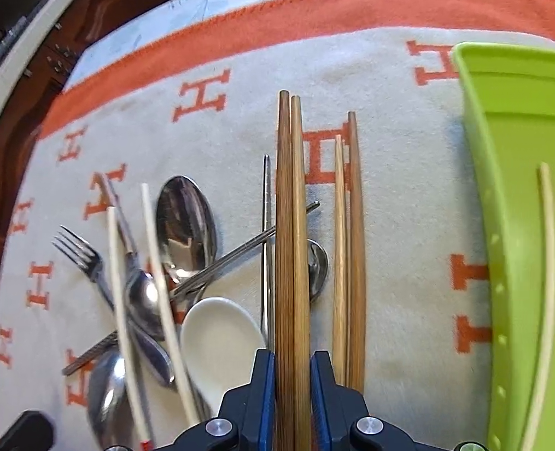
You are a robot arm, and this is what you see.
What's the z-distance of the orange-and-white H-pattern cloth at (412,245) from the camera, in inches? 5.8 in.
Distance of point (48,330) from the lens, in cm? 23.1 cm.
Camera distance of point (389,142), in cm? 17.0 cm.
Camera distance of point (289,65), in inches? 8.6 in.
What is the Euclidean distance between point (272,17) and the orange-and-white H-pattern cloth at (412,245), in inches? 8.9 in.
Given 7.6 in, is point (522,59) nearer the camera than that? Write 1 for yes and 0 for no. 1
